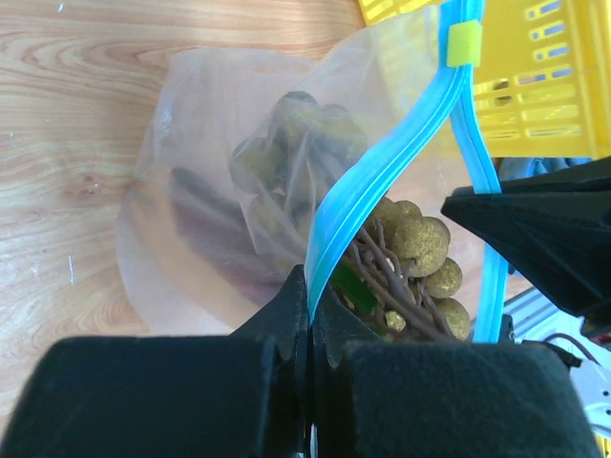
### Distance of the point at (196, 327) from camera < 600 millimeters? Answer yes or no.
yes

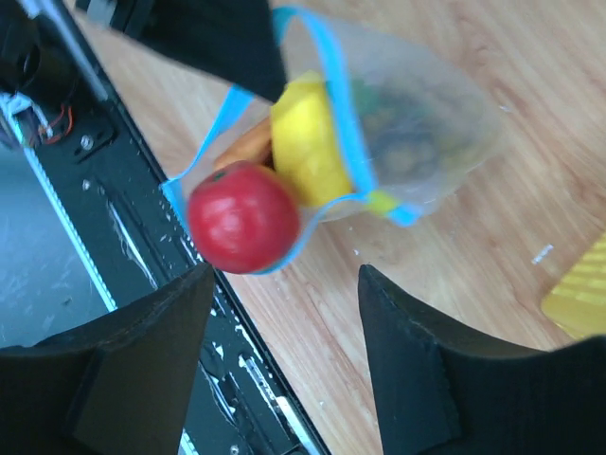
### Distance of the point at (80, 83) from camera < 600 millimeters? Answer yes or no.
yes

